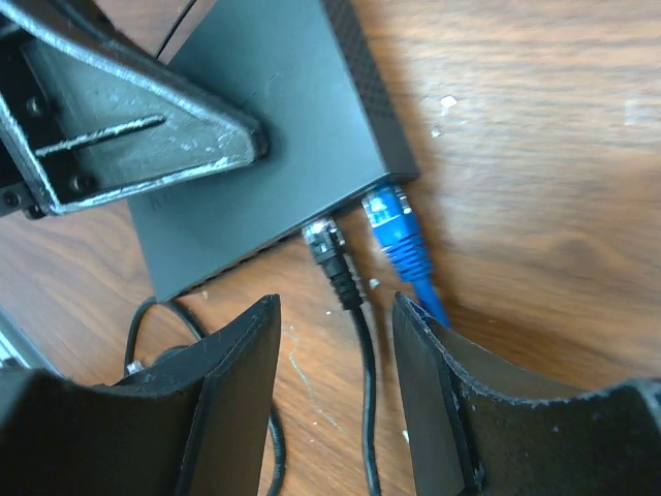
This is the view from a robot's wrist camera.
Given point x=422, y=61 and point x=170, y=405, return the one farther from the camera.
point x=422, y=61
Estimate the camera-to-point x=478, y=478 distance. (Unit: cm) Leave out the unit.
6.6
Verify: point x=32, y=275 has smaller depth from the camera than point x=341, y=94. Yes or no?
No
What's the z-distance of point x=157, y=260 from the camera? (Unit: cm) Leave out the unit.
21.6
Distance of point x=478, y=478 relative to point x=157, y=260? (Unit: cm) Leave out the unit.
19.5
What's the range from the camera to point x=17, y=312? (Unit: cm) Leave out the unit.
48.0
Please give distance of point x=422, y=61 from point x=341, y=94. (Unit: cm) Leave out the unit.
3.3
